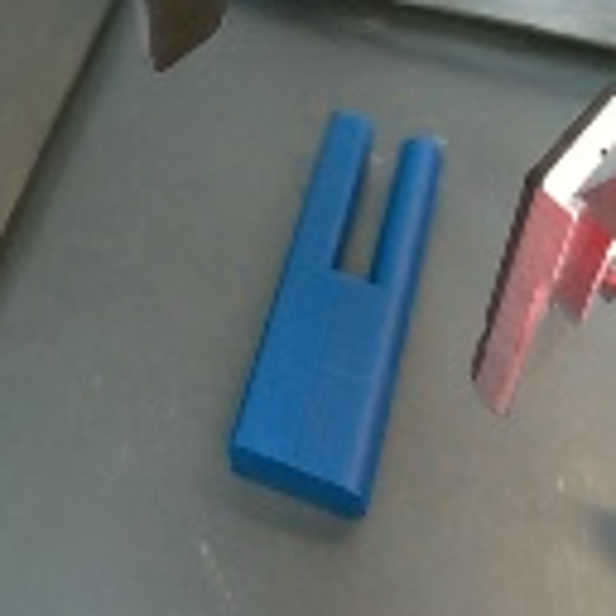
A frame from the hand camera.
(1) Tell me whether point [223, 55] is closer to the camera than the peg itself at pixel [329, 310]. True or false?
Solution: False.
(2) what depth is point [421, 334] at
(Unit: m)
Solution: 0.236 m.
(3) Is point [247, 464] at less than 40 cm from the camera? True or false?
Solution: True.
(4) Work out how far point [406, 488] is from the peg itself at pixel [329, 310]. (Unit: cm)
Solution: 4.4 cm.
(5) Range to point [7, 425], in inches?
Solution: 8.5 in.
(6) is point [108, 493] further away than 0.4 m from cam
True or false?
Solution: False.
